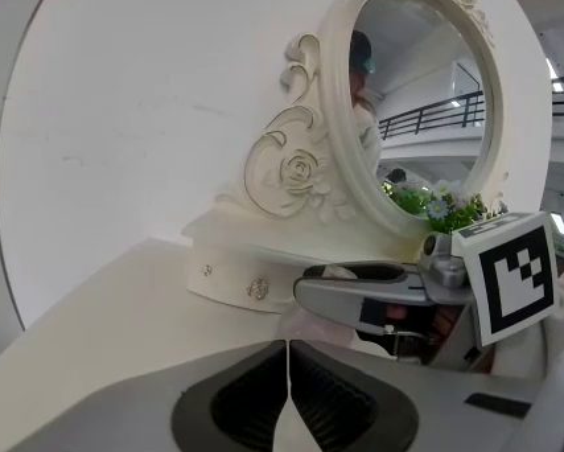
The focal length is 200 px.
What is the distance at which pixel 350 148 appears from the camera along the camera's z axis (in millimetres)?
301

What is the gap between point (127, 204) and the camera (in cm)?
30.5

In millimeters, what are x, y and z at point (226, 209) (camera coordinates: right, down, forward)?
(-88, -27, 313)

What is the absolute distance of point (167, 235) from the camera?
1.079 feet

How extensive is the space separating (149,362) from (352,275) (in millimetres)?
201

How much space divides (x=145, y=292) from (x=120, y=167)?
0.228 meters

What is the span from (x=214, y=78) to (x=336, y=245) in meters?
0.353

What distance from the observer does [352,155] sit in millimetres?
305

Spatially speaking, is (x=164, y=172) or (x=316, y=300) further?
(x=164, y=172)

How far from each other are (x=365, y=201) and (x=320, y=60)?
24.4 cm

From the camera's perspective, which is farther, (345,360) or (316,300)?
(316,300)

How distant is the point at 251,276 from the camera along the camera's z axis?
217 mm

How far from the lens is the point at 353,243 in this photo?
360 millimetres

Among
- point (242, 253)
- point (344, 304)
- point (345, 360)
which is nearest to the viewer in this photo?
point (345, 360)

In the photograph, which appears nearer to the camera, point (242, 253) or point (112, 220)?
point (242, 253)

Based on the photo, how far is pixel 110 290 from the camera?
195mm

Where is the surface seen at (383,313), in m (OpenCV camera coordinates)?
(0.074, 0.063, 0.126)

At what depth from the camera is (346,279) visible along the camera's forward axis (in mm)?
147

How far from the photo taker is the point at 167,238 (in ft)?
1.082

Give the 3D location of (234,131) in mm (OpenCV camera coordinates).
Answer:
(-76, -152, 304)

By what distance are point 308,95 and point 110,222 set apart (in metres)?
0.404

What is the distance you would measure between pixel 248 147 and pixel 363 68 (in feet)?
0.865

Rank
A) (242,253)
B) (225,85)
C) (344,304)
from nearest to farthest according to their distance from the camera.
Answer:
(344,304) → (242,253) → (225,85)
